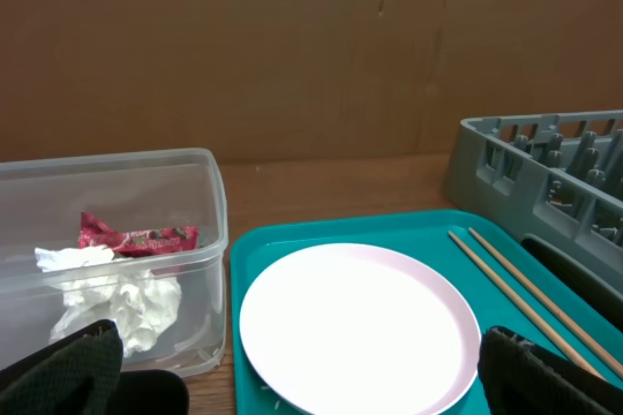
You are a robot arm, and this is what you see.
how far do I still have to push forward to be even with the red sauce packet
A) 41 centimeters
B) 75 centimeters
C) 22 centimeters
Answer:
C
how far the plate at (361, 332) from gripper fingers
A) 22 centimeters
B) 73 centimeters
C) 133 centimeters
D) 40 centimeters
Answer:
A
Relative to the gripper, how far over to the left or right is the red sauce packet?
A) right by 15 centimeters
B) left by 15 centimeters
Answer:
B
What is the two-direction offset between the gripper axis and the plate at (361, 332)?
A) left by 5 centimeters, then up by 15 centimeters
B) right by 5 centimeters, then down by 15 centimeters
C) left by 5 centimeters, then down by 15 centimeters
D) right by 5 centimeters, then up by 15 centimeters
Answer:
B
